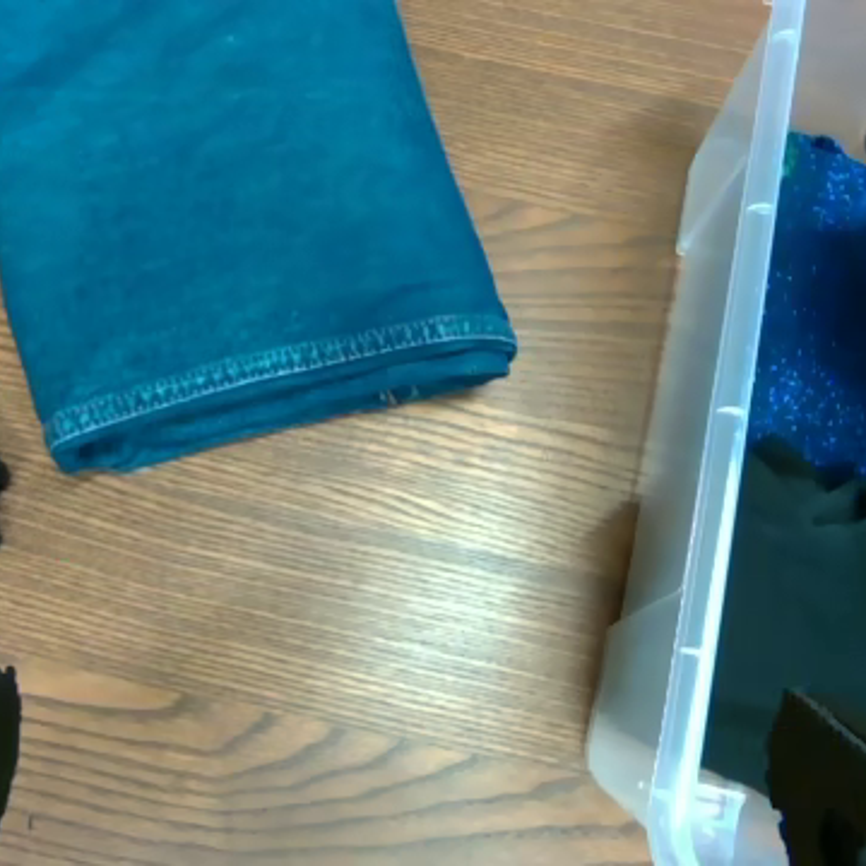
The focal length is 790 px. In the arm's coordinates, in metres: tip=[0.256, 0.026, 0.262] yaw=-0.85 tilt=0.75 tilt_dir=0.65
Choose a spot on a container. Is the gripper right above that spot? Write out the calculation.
Container: at (855, 61)
Spot straight below the gripper: (343, 679)
Offset right in the picture ≈ 0.226 m
Offset up in the picture ≈ 0.274 m
Picture right, in the arm's axes = (cos(yaw), sin(yaw)) = (cos(-0.85), sin(-0.85)) = (0.660, -0.751)
Picture up, in the arm's axes = (-sin(yaw), cos(yaw)) = (0.751, 0.660)
Move = offset right · picture right + offset up · picture up = 0.226 · (0.660, -0.751) + 0.274 · (0.751, 0.660) = (0.355, 0.011) m
Goal = tip + move = (0.256, 0.026) + (0.355, 0.011) = (0.611, 0.037) m
Distance to move = √(0.355² + 0.011²) = 0.355 m
Lined up (within 0.02 m)? 0.355 ≥ 0.02, so no
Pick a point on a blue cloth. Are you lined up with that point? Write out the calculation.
Blue cloth: at (246, 275)
Spot straight below the gripper: (343, 679)
Offset right in the picture ≈ -0.048 m
Offset up in the picture ≈ 0.169 m
Picture right, in the arm's axes = (cos(yaw), sin(yaw)) = (cos(-0.85), sin(-0.85)) = (0.660, -0.751)
Picture up, in the arm's axes = (-sin(yaw), cos(yaw)) = (0.751, 0.660)
Move = offset right · picture right + offset up · picture up = -0.048 · (0.660, -0.751) + 0.169 · (0.751, 0.660) = (0.095, 0.148) m
Goal = tip + move = (0.256, 0.026) + (0.095, 0.148) = (0.351, 0.174) m
Distance to move = √(0.095² + 0.148²) = 0.176 m
Lined up (within 0.02 m)? 0.176 ≥ 0.02, so no
